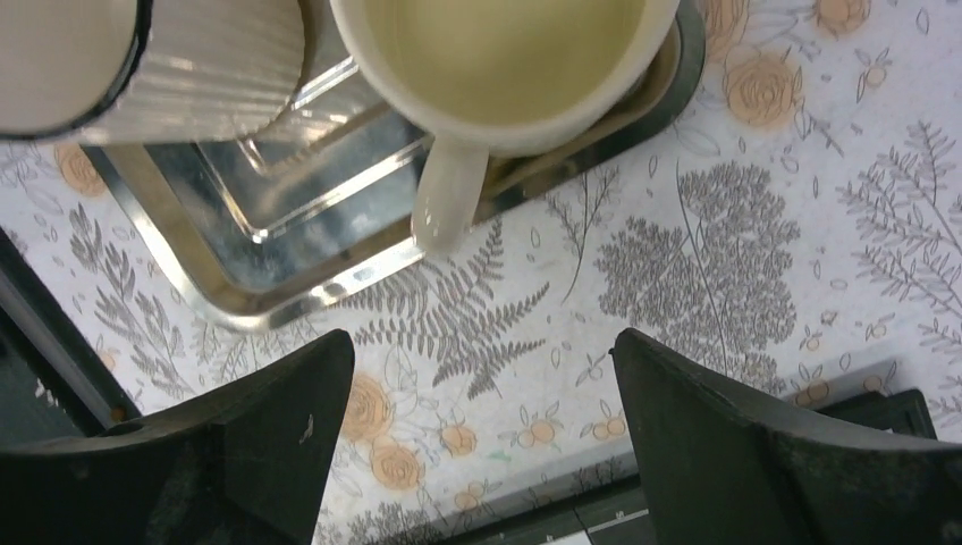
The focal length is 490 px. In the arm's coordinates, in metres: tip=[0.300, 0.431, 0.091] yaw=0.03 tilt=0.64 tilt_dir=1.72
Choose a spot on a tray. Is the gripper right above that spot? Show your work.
Tray: at (269, 212)
Where the gripper would land: (501, 274)
Gap right in the picture ~ -0.110 m
Gap up in the picture ~ 0.028 m
Picture right, in the arm's axes = (cos(yaw), sin(yaw)) = (cos(0.03), sin(0.03)) = (1.000, 0.030)
Picture up, in the arm's axes = (-sin(yaw), cos(yaw)) = (-0.030, 1.000)
Move = gap right * picture right + gap up * picture up = -0.110 * (1.000, 0.030) + 0.028 * (-0.030, 1.000) = (-0.111, 0.025) m
Target = tip + move = (0.300, 0.431) + (-0.111, 0.025) = (0.189, 0.456) m
Length of the move = sqrt((-0.111)**2 + 0.025**2) = 0.114 m
Lined up (within 0.02 m)? 0.114 >= 0.02, so no
